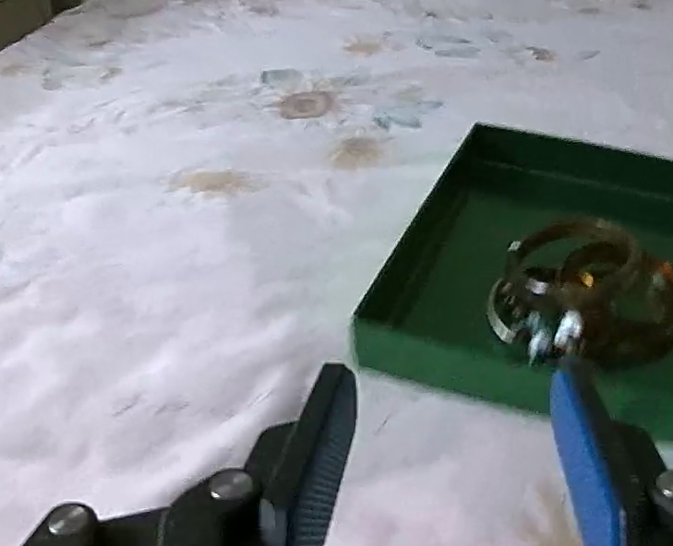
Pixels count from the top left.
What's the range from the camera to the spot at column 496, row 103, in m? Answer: 0.505 m
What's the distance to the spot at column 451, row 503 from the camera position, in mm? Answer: 217 mm
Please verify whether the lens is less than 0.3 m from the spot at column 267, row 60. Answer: No
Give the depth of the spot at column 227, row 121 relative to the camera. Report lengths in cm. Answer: 52.4 cm
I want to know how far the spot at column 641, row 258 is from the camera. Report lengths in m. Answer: 0.284 m
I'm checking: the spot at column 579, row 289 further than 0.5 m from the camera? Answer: No
